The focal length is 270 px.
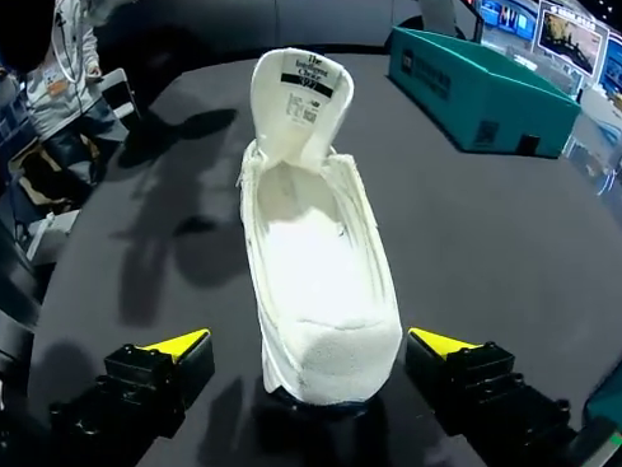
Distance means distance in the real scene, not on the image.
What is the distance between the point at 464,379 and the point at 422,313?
16.2cm

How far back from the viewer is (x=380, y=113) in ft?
1.442

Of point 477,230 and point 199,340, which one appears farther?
point 477,230

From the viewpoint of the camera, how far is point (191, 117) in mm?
465

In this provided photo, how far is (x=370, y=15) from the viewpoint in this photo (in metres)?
1.829

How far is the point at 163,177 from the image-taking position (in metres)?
0.342

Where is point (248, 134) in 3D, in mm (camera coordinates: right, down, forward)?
(-99, -158, 401)

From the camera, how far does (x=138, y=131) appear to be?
0.457 metres

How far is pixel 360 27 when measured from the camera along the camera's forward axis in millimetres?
1924

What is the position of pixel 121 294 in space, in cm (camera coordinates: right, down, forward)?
(-19.7, 6.3, 22.5)

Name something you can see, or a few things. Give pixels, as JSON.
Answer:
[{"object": "shoe", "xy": [314, 264]}]

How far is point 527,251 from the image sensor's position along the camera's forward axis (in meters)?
0.244

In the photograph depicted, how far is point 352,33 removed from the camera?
6.481ft

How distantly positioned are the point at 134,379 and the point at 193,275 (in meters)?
0.190

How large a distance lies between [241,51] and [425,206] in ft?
8.075

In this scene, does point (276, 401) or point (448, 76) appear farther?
point (448, 76)

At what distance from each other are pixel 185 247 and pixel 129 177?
0.208m

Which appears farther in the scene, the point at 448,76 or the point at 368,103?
the point at 368,103
